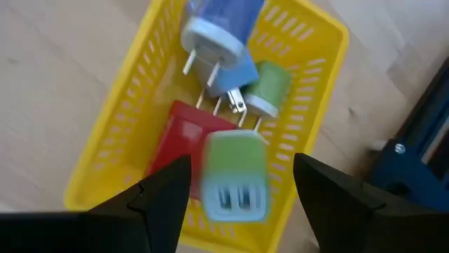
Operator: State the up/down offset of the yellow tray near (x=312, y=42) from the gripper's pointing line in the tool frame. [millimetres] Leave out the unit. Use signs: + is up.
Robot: 54
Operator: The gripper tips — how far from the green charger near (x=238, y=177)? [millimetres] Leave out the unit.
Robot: 8
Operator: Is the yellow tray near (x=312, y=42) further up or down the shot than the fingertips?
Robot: up
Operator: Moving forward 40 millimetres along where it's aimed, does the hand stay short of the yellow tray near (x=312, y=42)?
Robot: yes
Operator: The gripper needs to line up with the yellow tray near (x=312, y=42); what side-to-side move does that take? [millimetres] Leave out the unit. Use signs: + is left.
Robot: -51
